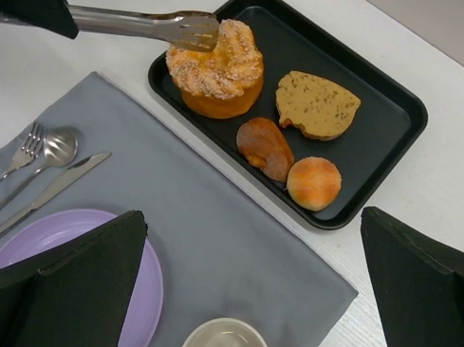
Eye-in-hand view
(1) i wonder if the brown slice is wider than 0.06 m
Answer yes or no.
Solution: yes
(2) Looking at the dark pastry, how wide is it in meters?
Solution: Looks like 0.06 m.
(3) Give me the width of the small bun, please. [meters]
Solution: 0.07 m or so.
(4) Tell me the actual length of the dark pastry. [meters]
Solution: It comes to about 0.08 m.
